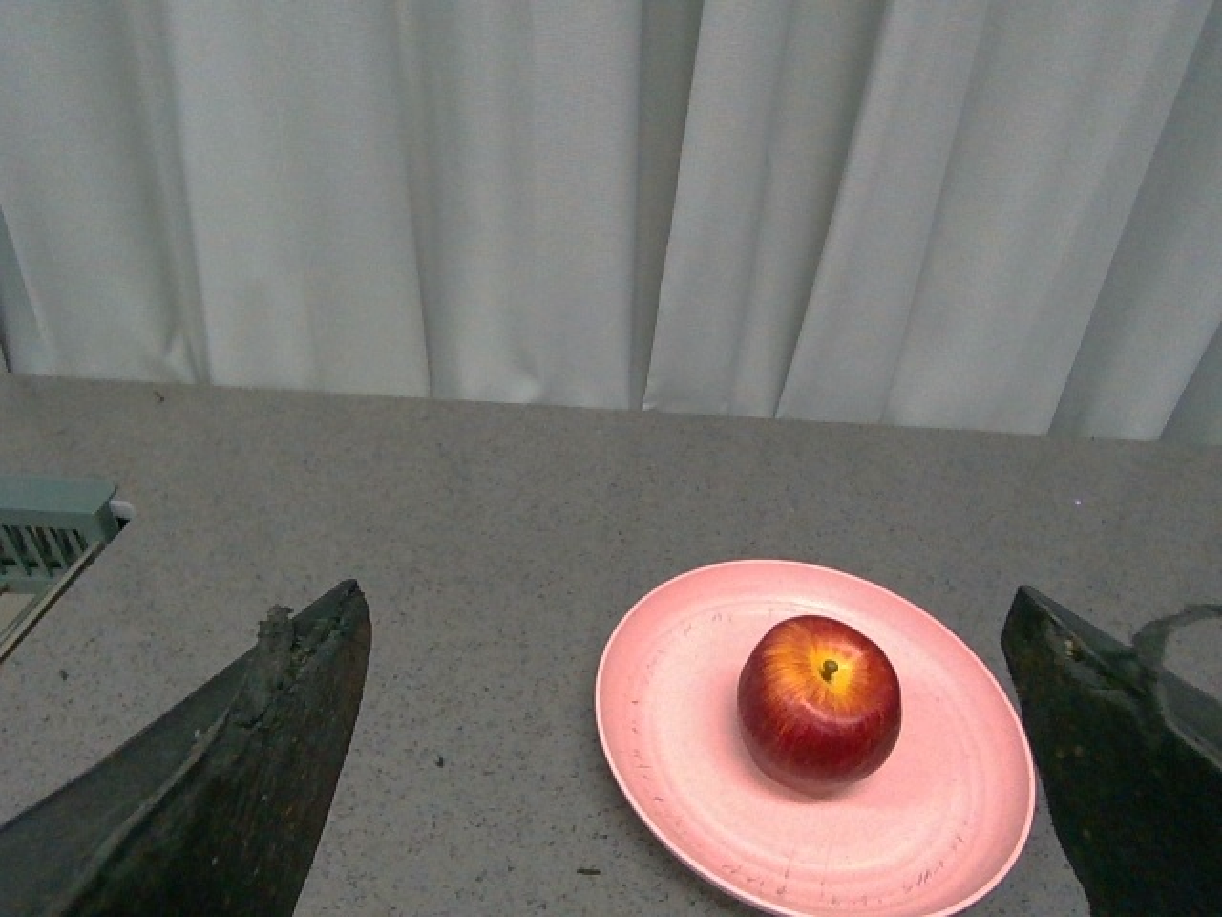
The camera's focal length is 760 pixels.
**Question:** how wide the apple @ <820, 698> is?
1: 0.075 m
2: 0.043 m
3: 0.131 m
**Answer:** 1

